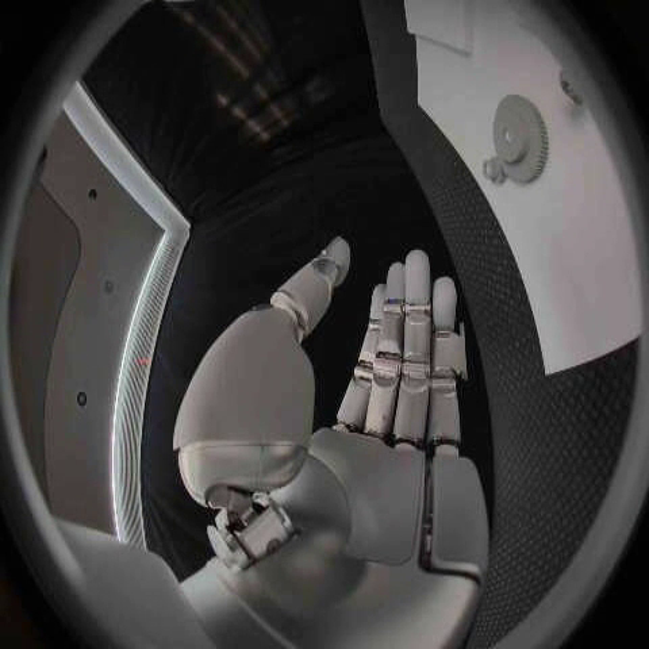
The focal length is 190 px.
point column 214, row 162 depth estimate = 112.8 centimeters
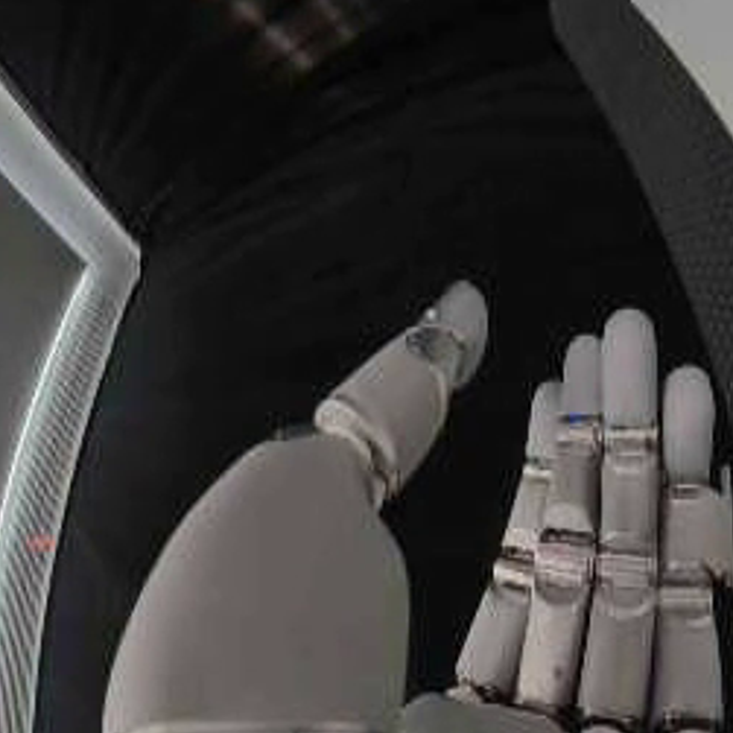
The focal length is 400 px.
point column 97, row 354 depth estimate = 181.0 centimeters
